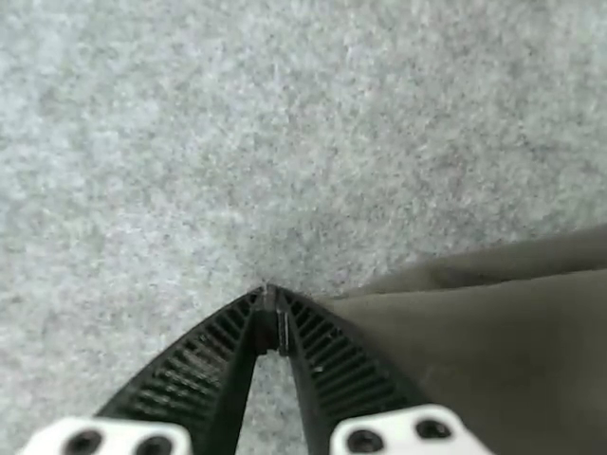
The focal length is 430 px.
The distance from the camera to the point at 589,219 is 12 cm.
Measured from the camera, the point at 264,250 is 12 cm away.
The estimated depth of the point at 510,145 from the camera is 12 cm.
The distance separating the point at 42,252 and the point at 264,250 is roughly 6 cm.
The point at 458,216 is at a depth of 12 cm.
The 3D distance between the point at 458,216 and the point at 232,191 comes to 6 cm.
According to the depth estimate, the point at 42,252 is 12 cm from the camera.
